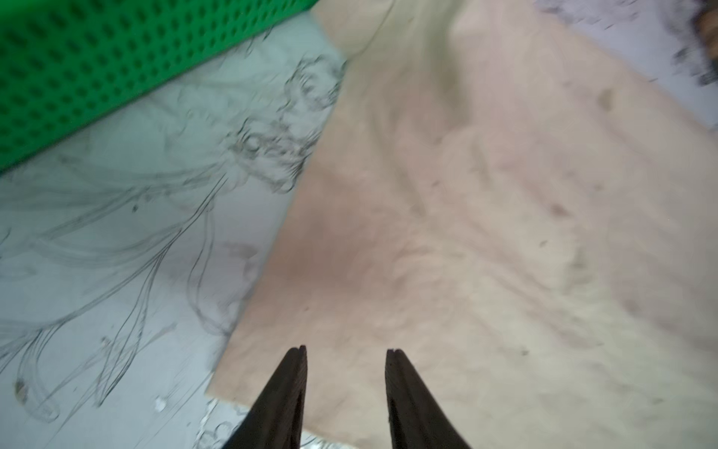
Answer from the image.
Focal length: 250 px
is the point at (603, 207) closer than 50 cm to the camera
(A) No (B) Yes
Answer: (B)
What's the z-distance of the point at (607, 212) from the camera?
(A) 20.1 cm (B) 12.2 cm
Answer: (A)
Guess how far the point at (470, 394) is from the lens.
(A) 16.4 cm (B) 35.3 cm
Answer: (A)
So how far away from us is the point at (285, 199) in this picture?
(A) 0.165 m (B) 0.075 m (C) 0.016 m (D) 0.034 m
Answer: (A)
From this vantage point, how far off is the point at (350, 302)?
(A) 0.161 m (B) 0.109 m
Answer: (A)
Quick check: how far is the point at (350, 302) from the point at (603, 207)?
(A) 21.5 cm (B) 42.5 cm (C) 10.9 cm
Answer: (A)
